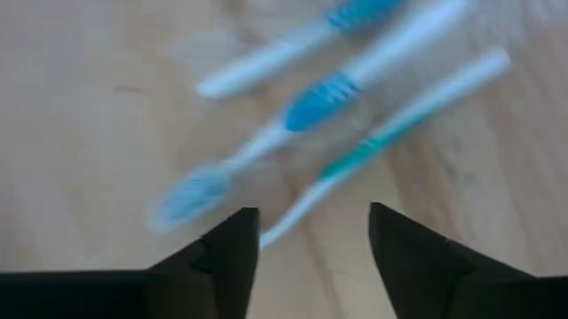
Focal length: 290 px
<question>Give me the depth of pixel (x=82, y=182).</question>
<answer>14.9 cm.</answer>
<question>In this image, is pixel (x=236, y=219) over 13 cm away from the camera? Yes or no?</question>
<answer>No.</answer>
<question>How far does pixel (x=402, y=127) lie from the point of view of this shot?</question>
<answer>13.4 cm.</answer>
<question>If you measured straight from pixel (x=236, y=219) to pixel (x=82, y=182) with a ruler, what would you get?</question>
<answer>11.0 cm.</answer>
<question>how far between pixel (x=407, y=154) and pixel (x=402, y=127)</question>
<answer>1.3 cm.</answer>
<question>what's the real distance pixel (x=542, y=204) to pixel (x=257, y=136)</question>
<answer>13.8 cm.</answer>
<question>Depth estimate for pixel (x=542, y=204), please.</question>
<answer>13.4 cm.</answer>
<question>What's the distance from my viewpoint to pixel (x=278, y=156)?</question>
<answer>14.0 cm.</answer>
